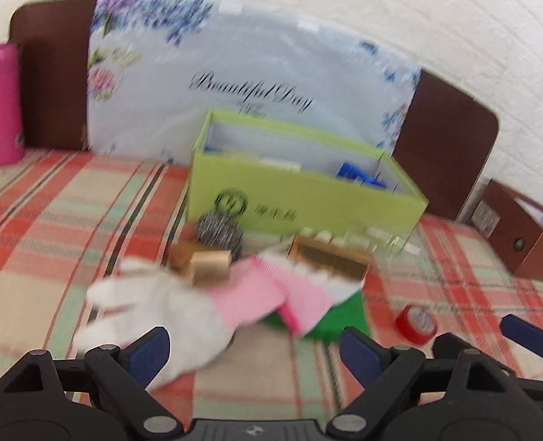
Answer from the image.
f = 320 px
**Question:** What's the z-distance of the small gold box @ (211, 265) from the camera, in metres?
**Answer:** It's about 0.236 m away.

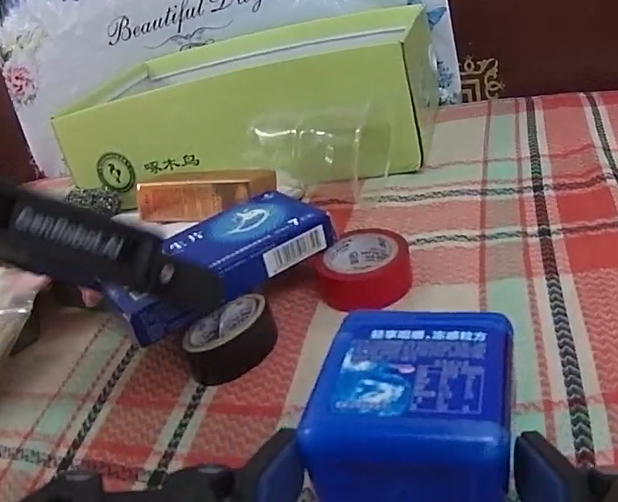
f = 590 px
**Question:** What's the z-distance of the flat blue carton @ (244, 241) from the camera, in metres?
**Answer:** It's about 0.279 m away.

